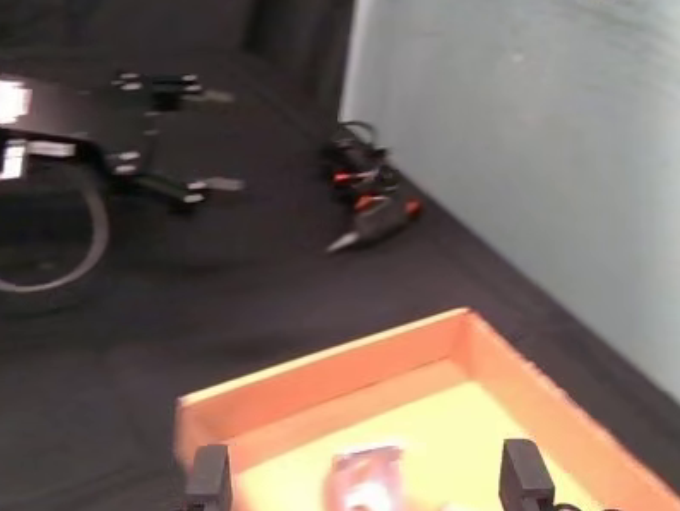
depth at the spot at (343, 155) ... 0.609 meters
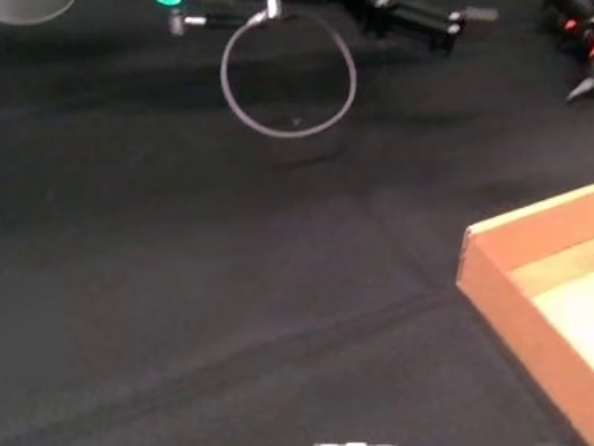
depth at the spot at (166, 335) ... 0.298 meters
